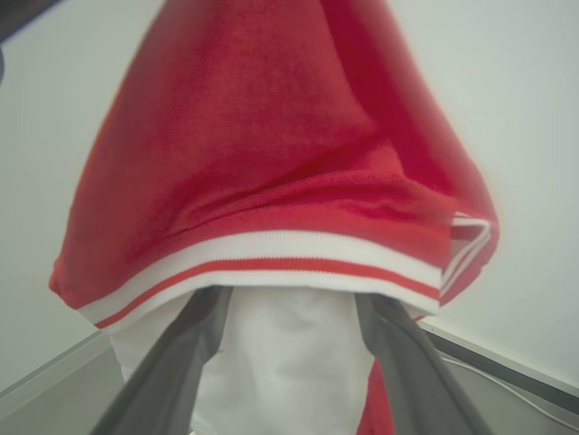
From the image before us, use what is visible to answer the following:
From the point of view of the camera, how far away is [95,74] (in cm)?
58.3

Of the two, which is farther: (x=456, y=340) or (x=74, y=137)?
(x=456, y=340)

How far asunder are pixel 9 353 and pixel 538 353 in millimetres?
993

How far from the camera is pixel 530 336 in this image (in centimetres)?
52.2

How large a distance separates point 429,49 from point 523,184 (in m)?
0.25

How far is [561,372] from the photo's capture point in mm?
505

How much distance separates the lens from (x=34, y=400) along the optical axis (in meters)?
0.53

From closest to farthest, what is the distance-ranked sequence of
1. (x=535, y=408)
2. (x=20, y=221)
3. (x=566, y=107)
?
(x=566, y=107), (x=20, y=221), (x=535, y=408)

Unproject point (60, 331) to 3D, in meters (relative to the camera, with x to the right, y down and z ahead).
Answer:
(-0.505, 0.249, 0.618)

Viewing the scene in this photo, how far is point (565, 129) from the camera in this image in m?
0.39

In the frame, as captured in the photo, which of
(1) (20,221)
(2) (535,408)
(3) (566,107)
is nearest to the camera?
(3) (566,107)

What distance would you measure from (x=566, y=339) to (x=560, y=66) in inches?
17.12

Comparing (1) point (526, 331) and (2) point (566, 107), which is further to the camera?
(1) point (526, 331)

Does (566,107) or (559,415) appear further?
(559,415)

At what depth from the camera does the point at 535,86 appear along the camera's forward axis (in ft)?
1.30

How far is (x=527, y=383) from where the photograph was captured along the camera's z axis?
55.3cm

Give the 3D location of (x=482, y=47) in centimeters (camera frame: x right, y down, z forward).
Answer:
(26.7, -23.5, 42.0)

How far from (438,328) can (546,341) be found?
19.6cm

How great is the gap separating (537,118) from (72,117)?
0.73m

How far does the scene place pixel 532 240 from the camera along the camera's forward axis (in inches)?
18.32

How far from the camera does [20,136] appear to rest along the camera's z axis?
445mm

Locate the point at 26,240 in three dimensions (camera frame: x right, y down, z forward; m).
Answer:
(-0.438, 0.038, 0.478)

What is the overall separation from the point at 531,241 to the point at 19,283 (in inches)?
33.97
